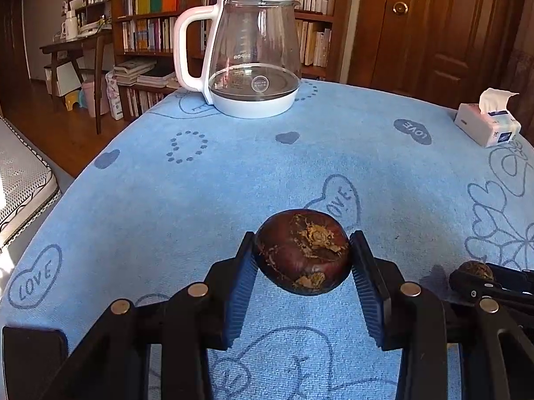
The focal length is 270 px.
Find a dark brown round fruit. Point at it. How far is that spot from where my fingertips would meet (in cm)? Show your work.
Where the fingertips would meet: pixel (303, 239), depth ~ 13.1 cm
Dark brown round fruit: pixel (302, 251), depth ~ 9.9 cm
Ahead = object depth - fingertip depth = 9.9 - 13.1 = -3.2 cm
Right of the fingertips ~ 0.0 cm
Down from the fingertips ~ -0.4 cm
Distance = sqrt(ahead**2 + right**2 + down**2) = sqrt((-3.2)**2 + 0.0**2 + (-0.4)**2) = 3.2 cm
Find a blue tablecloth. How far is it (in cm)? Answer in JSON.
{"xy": [263, 178], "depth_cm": 28.4}
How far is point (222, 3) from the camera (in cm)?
30.5
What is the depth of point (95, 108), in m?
1.544
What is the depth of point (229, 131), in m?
0.345
